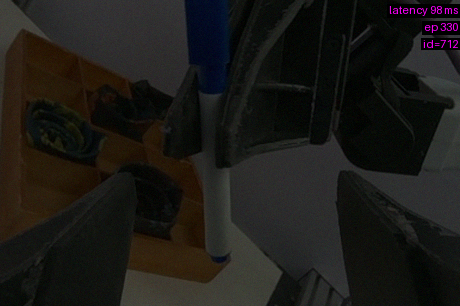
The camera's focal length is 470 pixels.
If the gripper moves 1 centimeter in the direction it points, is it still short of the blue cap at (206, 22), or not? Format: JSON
{"answer": true}
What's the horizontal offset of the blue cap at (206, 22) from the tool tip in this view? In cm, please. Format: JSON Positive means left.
{"left_cm": 0.7}
